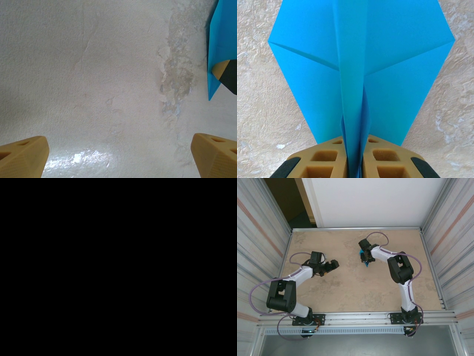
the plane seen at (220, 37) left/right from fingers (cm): right 18.2
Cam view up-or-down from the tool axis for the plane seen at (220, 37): up
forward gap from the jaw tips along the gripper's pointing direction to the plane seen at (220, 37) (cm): 20.1
